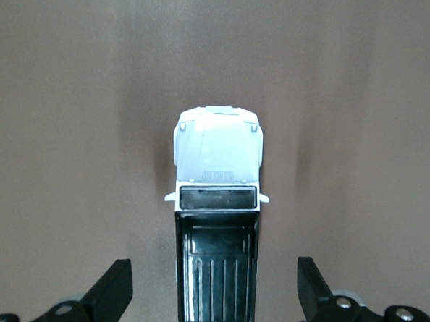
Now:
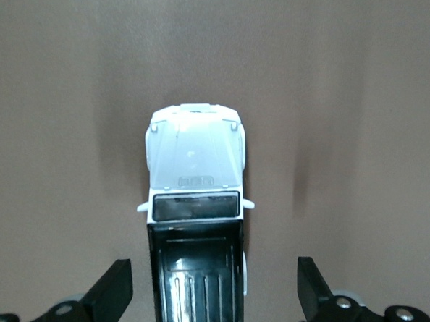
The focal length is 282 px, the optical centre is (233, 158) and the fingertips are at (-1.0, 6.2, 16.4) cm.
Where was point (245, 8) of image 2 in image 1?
[267, 20]
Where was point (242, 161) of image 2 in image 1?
[259, 160]
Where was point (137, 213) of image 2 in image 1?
[161, 203]
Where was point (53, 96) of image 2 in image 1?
[89, 94]
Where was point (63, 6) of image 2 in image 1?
[103, 14]
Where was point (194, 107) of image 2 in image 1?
[218, 109]
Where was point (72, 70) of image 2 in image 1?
[108, 71]
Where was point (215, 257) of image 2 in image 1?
[233, 243]
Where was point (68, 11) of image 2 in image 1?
[108, 18]
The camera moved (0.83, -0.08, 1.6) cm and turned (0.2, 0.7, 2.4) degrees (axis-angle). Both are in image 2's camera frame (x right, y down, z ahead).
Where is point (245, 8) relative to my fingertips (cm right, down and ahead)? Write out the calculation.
Same point in image 1: (267, 20)
Lens distortion: small
Without the rotation = (267, 20) rotated by (-0.2, -0.7, -2.4) degrees = (258, 20)
Disparity in x = 258 - 245 = 13 px
Pixels from centre = 258 - 233 = 25 px
Depth = (focal length * move right - pixels from centre * move ahead) / disparity = (282 * 0.83 - 25 * 1.6) / 13 = (234.06 - 40) / 13 = 194.06 / 13 = 14.9 cm
Right of the camera = (x - centre x) * depth / focal length = (245 - 233) * 14.9 / 282 = 0.6 cm
Down from the camera = (y - centre y) * depth / focal length = (8 - 158) * 14.9 / 282 = -7.9 cm
Offset = (right, down, depth) - fingertips = (0.6, -7.9, 14.9) - (-1.0, 6.2, 16.4) = (1.6, -14.1, -1.5) cm
Would the fingertips close on that exact spot? no
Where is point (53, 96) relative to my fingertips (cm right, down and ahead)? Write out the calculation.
Same point in image 1: (89, 94)
Lens distortion: small
Without the rotation = (89, 94) rotated by (-0.2, -0.7, -2.4) degrees = (82, 101)
Disparity in x = 82 - 53 = 29 px
Pixels from centre = 82 - 233 = -151 px
Depth = (focal length * move right - pixels from centre * move ahead) / disparity = (282 * 0.83 - (-151) * 1.6) / 29 = (234.06 - (-241.6)) / 29 = 475.66 / 29 = 16.4 cm
Right of the camera: about -10.7 cm
Down from the camera: about -3.6 cm
Offset = (right, down, depth) - fingertips = (-10.7, -3.6, 16.4) - (-1.0, 6.2, 16.4) = (-9.7, -9.8, 0.0) cm
Would the fingertips close on that exact spot? no
